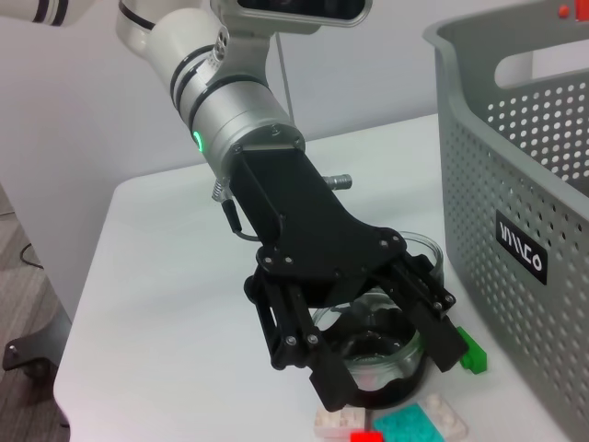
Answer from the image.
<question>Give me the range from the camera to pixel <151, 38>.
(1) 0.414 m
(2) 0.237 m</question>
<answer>1</answer>
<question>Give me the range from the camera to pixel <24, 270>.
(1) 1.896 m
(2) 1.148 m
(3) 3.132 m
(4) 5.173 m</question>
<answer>1</answer>
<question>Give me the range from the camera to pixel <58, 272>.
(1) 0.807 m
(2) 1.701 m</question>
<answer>1</answer>
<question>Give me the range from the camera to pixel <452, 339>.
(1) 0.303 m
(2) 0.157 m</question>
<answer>1</answer>
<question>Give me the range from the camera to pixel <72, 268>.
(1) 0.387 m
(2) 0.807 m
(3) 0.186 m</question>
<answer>2</answer>
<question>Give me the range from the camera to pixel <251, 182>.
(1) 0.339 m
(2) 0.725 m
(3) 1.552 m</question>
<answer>1</answer>
